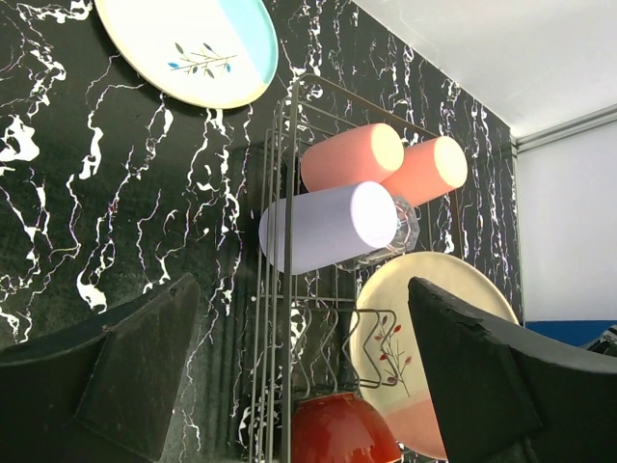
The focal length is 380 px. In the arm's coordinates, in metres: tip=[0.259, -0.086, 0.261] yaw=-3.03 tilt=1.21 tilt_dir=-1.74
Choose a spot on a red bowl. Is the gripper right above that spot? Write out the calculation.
Red bowl: at (337, 428)
Going straight down, the gripper lands at: (145, 307)
Error right in the picture ≈ 0.140 m
Error up in the picture ≈ -0.100 m
Picture right, in the arm's axes = (cos(yaw), sin(yaw)) = (cos(-3.03), sin(-3.03)) = (-0.994, -0.111)
Picture up, in the arm's axes = (-sin(yaw), cos(yaw)) = (0.111, -0.994)
Move = error right · picture right + error up · picture up = 0.140 · (-0.994, -0.111) + (-0.100) · (0.111, -0.994) = (-0.150, 0.084) m
New position = tip + move = (0.259, -0.086) + (-0.150, 0.084) = (0.109, -0.002) m
Length of the move = √((-0.150)² + 0.084²) = 0.172 m
Lined up (within 0.02 m)? 0.172 ≥ 0.02, so no
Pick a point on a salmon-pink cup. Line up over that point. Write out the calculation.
Salmon-pink cup: at (364, 153)
Going straight down, the gripper lands at: (145, 307)
Error right in the picture ≈ 0.171 m
Error up in the picture ≈ 0.160 m
Picture right, in the arm's axes = (cos(yaw), sin(yaw)) = (cos(-3.03), sin(-3.03)) = (-0.994, -0.111)
Picture up, in the arm's axes = (-sin(yaw), cos(yaw)) = (0.111, -0.994)
Move = error right · picture right + error up · picture up = 0.171 · (-0.994, -0.111) + 0.160 · (0.111, -0.994) = (-0.152, -0.178) m
New position = tip + move = (0.259, -0.086) + (-0.152, -0.178) = (0.107, -0.264) m
Length of the move = √((-0.152)² + (-0.178)²) = 0.234 m
Already lined up (within 0.02 m)? 0.234 ≥ 0.02, so no
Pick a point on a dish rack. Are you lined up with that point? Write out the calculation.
Dish rack: at (307, 313)
Going straight down, the gripper lands at: (145, 307)
Error right in the picture ≈ 0.184 m
Error up in the picture ≈ 0.001 m
Picture right, in the arm's axes = (cos(yaw), sin(yaw)) = (cos(-3.03), sin(-3.03)) = (-0.994, -0.111)
Picture up, in the arm's axes = (-sin(yaw), cos(yaw)) = (0.111, -0.994)
Move = error right · picture right + error up · picture up = 0.184 · (-0.994, -0.111) + 0.001 · (0.111, -0.994) = (-0.183, -0.021) m
New position = tip + move = (0.259, -0.086) + (-0.183, -0.021) = (0.076, -0.107) m
Length of the move = √((-0.183)² + (-0.021)²) = 0.184 m
Lined up (within 0.02 m)? 0.184 ≥ 0.02, so no
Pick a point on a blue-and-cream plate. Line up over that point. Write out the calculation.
Blue-and-cream plate: at (208, 52)
Going straight down, the gripper lands at: (145, 307)
Error right in the picture ≈ 0.032 m
Error up in the picture ≈ 0.285 m
Picture right, in the arm's axes = (cos(yaw), sin(yaw)) = (cos(-3.03), sin(-3.03)) = (-0.994, -0.111)
Picture up, in the arm's axes = (-sin(yaw), cos(yaw)) = (0.111, -0.994)
Move = error right · picture right + error up · picture up = 0.032 · (-0.994, -0.111) + 0.285 · (0.111, -0.994) = (0.000, -0.287) m
New position = tip + move = (0.259, -0.086) + (0.000, -0.287) = (0.259, -0.373) m
Length of the move = √(0.000² + (-0.287)²) = 0.287 m
Already lined up (within 0.02 m)? 0.287 ≥ 0.02, so no
